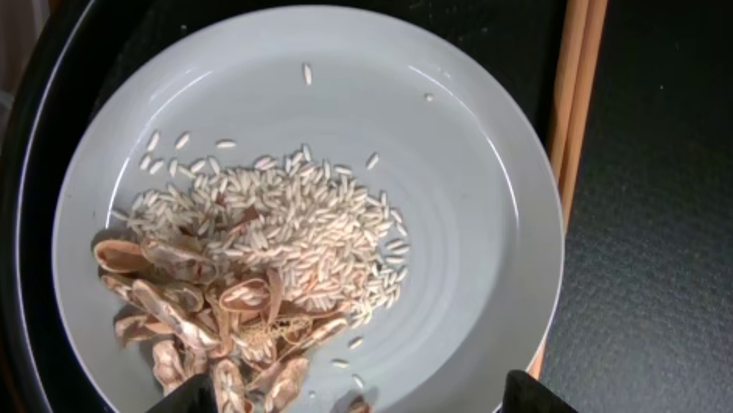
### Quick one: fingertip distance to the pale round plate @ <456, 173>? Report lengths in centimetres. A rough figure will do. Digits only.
12

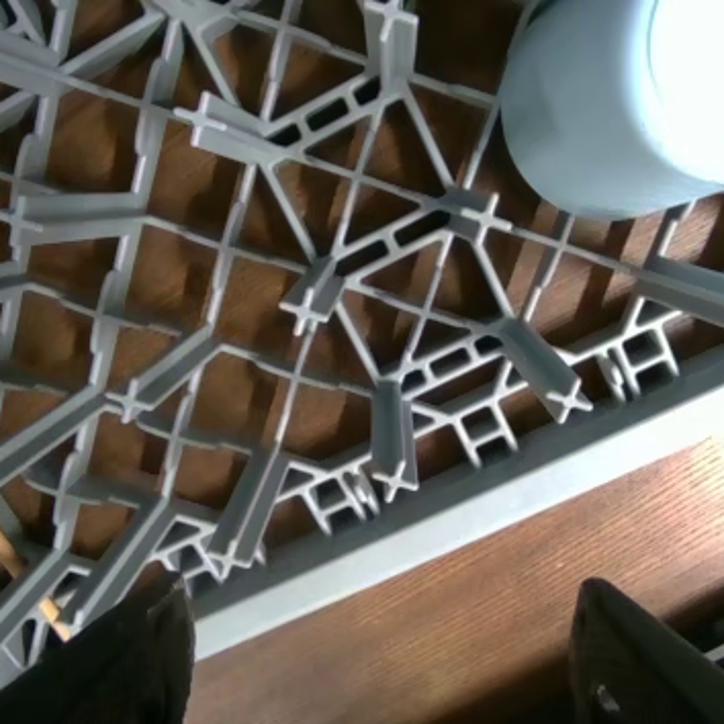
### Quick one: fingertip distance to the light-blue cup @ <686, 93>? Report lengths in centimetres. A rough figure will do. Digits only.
12

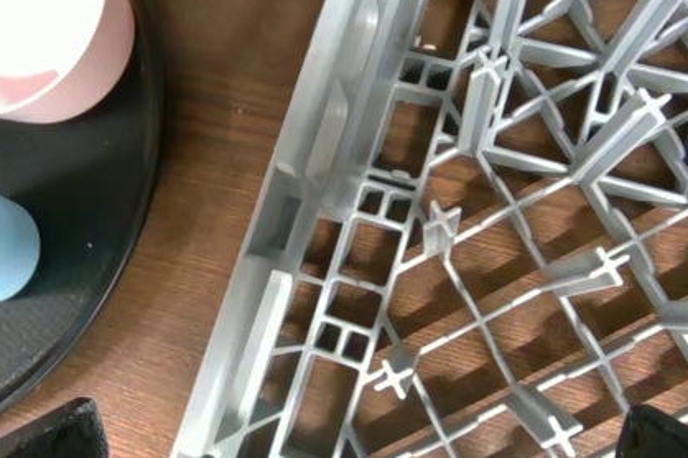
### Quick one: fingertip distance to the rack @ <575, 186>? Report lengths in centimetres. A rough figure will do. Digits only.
19

